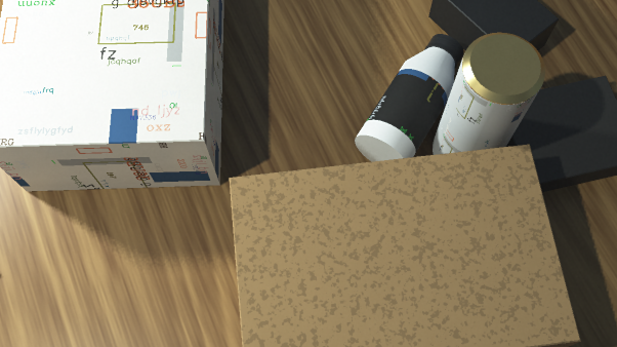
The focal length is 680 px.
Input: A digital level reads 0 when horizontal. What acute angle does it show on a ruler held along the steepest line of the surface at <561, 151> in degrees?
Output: 0 deg.
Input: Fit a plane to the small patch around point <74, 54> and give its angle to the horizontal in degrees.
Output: 0 deg.
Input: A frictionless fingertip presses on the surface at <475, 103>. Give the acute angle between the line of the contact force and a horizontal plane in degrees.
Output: 0 deg.
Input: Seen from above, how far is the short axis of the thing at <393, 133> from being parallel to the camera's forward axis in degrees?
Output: 58 deg.
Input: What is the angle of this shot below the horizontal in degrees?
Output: 67 deg.
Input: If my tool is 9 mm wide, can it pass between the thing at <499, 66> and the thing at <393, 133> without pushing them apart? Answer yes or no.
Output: No.
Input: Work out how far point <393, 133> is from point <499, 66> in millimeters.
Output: 106 mm.
